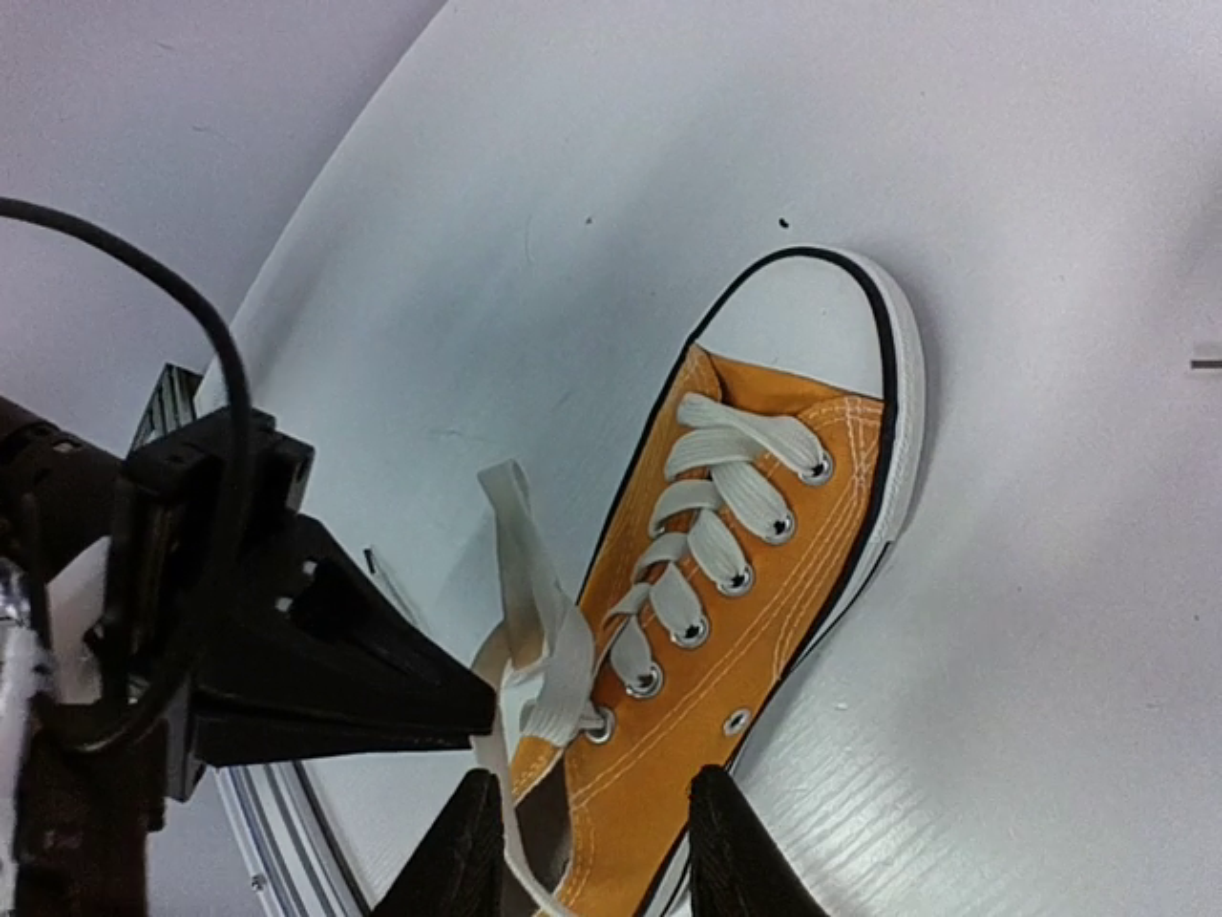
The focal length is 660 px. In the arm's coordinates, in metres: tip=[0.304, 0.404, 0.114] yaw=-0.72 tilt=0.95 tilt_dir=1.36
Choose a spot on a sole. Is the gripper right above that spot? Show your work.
Sole: pixel (892, 314)
Spot straight below the gripper: (815, 723)
Error right in the image ≈ 0.044 m
Error up in the image ≈ 0.108 m
Image right, in the arm's axes = (cos(yaw), sin(yaw)) = (cos(-0.72), sin(-0.72)) = (0.752, -0.659)
Image up, in the arm's axes = (-sin(yaw), cos(yaw)) = (0.659, 0.752)
Move = error right × image right + error up × image up = 0.044 × (0.752, -0.659) + 0.108 × (0.659, 0.752) = (0.104, 0.052) m
Goal = tip + move = (0.304, 0.404) + (0.104, 0.052) = (0.408, 0.456) m
Distance to move = √(0.104² + 0.052²) = 0.116 m
Lined up (within 0.02 m)? 0.116 ≥ 0.02, so no
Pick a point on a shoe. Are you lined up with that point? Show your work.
Shoe: pixel (760, 505)
Spot straight below the gripper: (815, 723)
Error right in the image ≈ 0.005 m (measured parallel to the ground, though from here the point appears left of the landing spot)
Error up in the image ≈ 0.059 m
Image right, in the arm's axes = (cos(yaw), sin(yaw)) = (cos(-0.72), sin(-0.72)) = (0.752, -0.659)
Image up, in the arm's axes = (-sin(yaw), cos(yaw)) = (0.659, 0.752)
Move = error right × image right + error up × image up = 0.005 × (0.752, -0.659) + 0.059 × (0.659, 0.752) = (0.043, 0.041) m
Goal = tip + move = (0.304, 0.404) + (0.043, 0.041) = (0.347, 0.445) m
Distance to move = √(0.043² + 0.041²) = 0.059 m
Lined up (within 0.02 m)? 0.059 ≥ 0.02, so no
